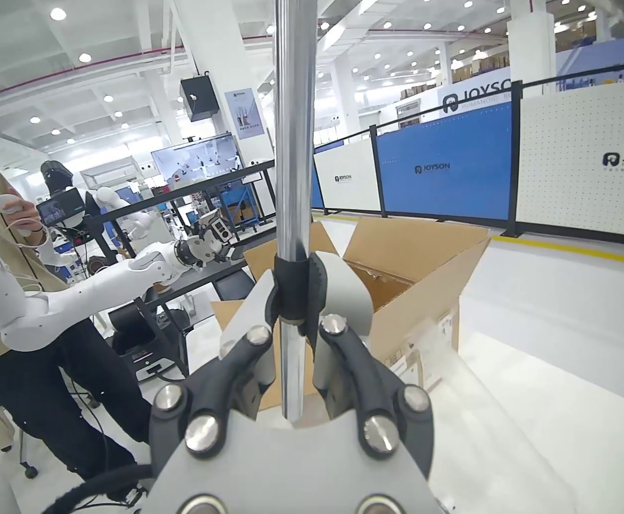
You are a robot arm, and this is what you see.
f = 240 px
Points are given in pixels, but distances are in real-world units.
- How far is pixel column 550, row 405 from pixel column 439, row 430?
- Roughly 173 mm.
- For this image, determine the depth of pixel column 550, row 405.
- Approximately 340 mm.
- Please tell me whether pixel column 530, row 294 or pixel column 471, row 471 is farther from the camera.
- Pixel column 530, row 294.
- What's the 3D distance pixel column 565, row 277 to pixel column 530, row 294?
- Straight line: 297 mm.
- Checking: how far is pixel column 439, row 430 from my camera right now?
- The depth is 357 mm.
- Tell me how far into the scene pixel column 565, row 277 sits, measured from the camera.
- 1439 mm.
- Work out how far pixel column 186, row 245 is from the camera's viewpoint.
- It's about 558 mm away.
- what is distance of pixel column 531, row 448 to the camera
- Somewhere near 301 mm.
